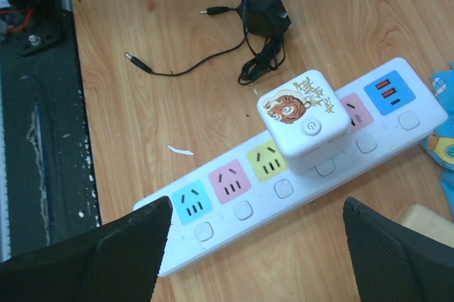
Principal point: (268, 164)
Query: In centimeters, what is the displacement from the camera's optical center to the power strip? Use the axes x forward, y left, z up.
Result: 27.8, 2.3, -2.4
